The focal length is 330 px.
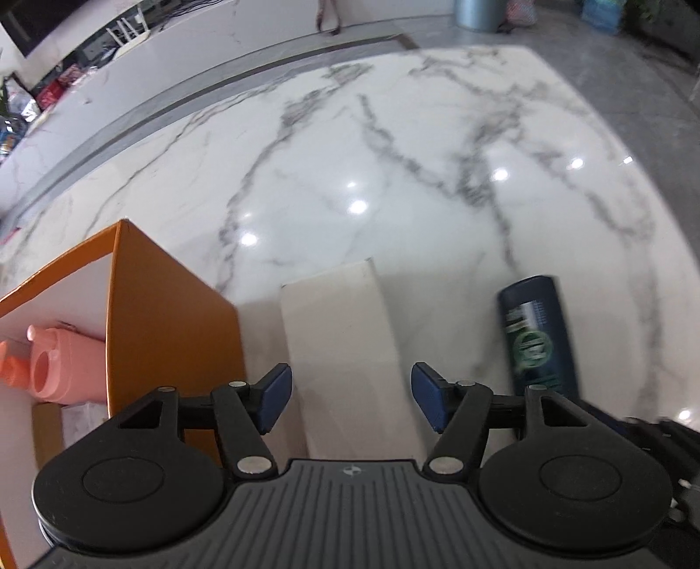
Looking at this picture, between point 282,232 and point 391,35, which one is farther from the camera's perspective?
point 391,35

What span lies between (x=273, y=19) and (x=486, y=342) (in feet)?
5.039

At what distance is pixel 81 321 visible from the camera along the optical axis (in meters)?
0.173

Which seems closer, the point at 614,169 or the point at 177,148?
the point at 614,169

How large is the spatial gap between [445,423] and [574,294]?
0.164 meters

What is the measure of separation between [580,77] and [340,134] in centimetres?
132.1

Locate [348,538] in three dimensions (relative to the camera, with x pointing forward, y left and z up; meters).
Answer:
(0.042, 0.000, -0.040)

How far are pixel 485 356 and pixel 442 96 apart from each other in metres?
0.253

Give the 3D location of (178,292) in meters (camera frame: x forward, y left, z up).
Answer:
(0.148, 0.087, 0.000)

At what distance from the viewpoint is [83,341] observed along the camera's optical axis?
6.90 inches

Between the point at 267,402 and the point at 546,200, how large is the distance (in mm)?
245

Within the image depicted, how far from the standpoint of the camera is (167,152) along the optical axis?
1.025 feet

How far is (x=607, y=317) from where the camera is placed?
0.591 feet

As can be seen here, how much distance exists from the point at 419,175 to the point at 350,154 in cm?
6.3

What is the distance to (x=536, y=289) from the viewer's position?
0.162 metres

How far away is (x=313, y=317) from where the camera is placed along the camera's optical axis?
0.595 feet

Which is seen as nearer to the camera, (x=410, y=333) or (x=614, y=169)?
(x=410, y=333)

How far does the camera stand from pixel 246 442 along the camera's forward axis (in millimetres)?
68

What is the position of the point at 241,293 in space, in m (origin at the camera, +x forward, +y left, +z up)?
(0.228, 0.079, -0.001)

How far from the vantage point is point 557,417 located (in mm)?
75

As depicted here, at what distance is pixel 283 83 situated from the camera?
0.325 metres

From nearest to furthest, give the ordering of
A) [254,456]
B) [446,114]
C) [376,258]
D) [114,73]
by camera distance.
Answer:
[254,456], [376,258], [446,114], [114,73]

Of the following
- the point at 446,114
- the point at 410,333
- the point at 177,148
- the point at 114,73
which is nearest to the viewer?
the point at 410,333
